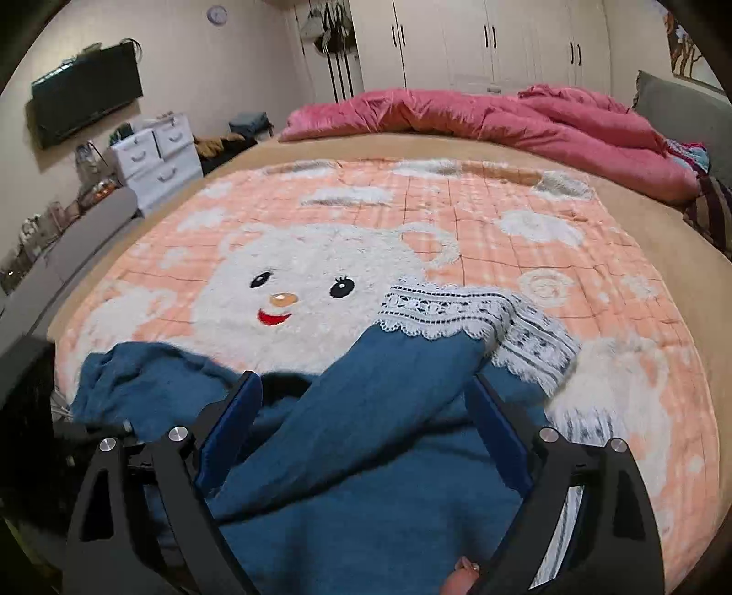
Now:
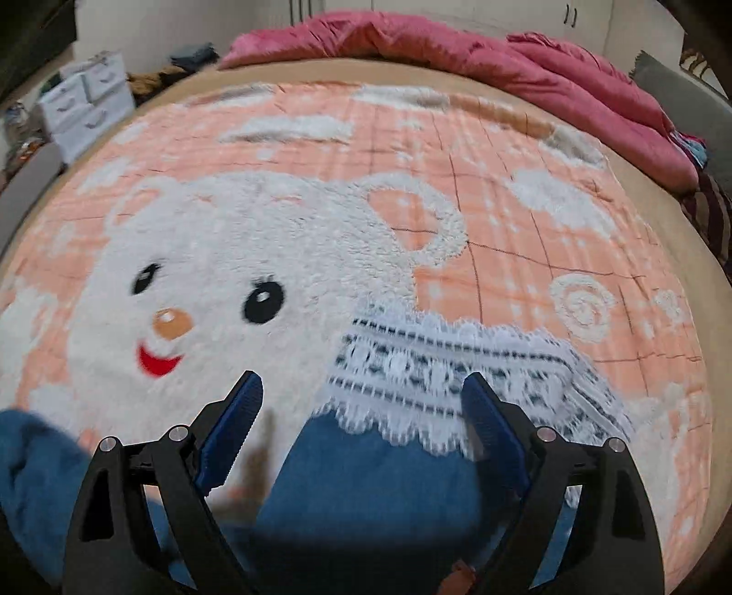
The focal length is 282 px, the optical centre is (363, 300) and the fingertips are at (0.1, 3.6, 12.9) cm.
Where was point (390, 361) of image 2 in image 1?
[408, 303]
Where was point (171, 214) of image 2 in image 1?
[275, 246]
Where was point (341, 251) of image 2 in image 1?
[386, 263]
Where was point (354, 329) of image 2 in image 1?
[390, 291]
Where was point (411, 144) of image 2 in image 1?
[431, 204]
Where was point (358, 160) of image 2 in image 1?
[396, 215]
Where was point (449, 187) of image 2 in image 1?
[452, 228]
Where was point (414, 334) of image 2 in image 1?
[420, 290]
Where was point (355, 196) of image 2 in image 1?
[394, 236]
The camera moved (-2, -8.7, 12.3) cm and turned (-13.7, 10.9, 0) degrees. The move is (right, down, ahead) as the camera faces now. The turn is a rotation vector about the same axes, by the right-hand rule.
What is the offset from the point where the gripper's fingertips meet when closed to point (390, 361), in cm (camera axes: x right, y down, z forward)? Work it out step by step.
In image 1: (408, 303)
Lens distortion: small
Corrected for the turn = (408, 303) rotated by (13.7, -10.9, 0) degrees = (354, 235)
Parallax in y = 235 - 361 = -126 px
Pixels from centre = 235 - 300 = -65 px
Depth = (focal length * move down - pixels from centre * move ahead) / parallax = (282 * (-8.7) - (-65) * 12.3) / (-126) = (-2453.4 - (-799.5)) / (-126) = -1653.9 / (-126) = 13.1 cm
Right of the camera = (x - centre x) * depth / focal length = (390 - 363) * 13.1 / 282 = 1.3 cm
Down from the camera = (y - centre y) * depth / focal length = (361 - 300) * 13.1 / 282 = 2.8 cm
From the fingertips = (right, down, depth) - fingertips = (1.3, 2.8, 13.1) - (0.1, 3.6, 12.9) = (1.2, -0.8, 0.2) cm
Between the fingers? yes
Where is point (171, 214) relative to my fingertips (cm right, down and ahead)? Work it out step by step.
In image 1: (275, 246)
Lens distortion: too large to triangulate
Estimated depth ≈ 20.5 cm
Right of the camera ≈ -17.7 cm
Down from the camera ≈ -7.9 cm
From the fingertips = (right, down, depth) - fingertips = (-17.7, -7.9, 20.5) - (0.1, 3.6, 12.9) = (-17.8, -11.5, 7.6) cm
Between the fingers? no
